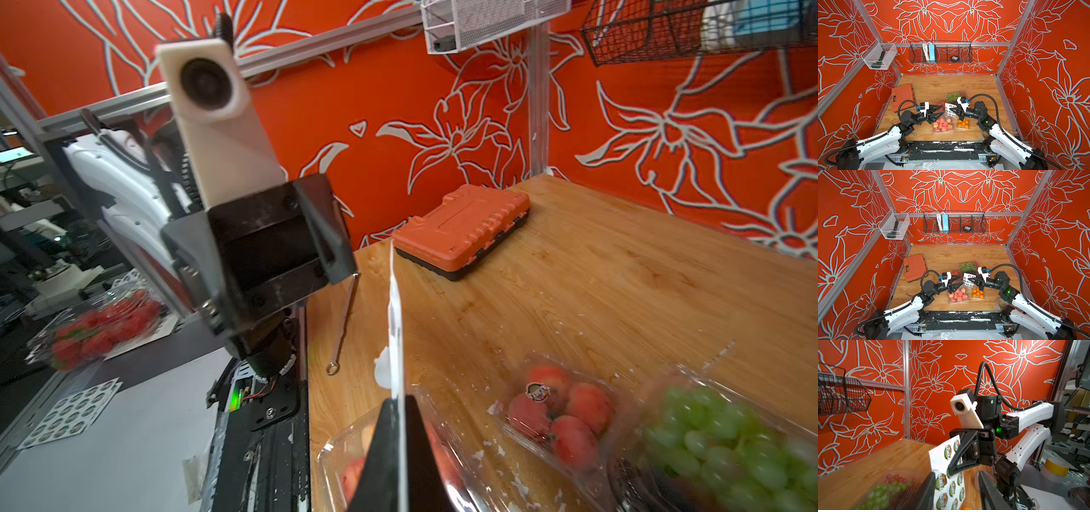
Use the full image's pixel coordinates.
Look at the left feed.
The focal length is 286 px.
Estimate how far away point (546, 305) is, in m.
0.45
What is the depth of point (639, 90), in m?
0.55
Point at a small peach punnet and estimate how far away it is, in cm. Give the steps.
Location: (571, 426)
Edges: (544, 461), (608, 382)
Apparent size = √((608 - 544)² + (461 - 382)²) = 102 px
True size ≈ 10.3 cm
Depth = focal length × true size / apparent size = 286 × 10.3 / 102 = 28.9 cm
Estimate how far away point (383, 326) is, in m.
0.51
